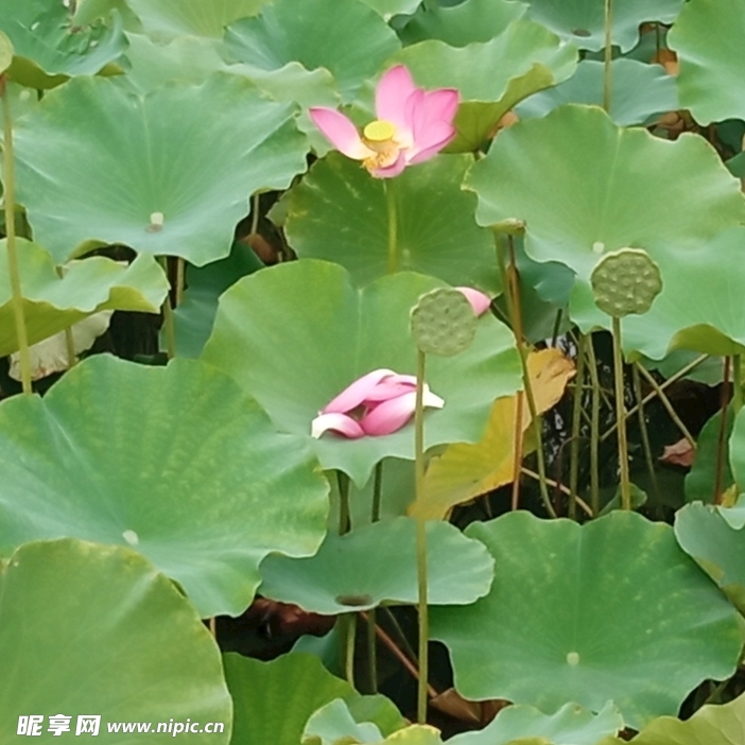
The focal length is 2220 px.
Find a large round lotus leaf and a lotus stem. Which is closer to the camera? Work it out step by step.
Large round lotus leaf: pixel (345, 344), depth ≈ 330.4 cm
Lotus stem: pixel (421, 544), depth ≈ 290.6 cm
Comparison: 290.6 < 330.4
Answer: lotus stem
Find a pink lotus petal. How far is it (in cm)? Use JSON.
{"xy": [357, 392], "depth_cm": 318.3}
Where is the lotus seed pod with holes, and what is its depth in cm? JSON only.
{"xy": [443, 323], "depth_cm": 273.2}
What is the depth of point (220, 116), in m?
3.627
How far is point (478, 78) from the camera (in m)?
3.907
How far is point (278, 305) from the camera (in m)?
3.297
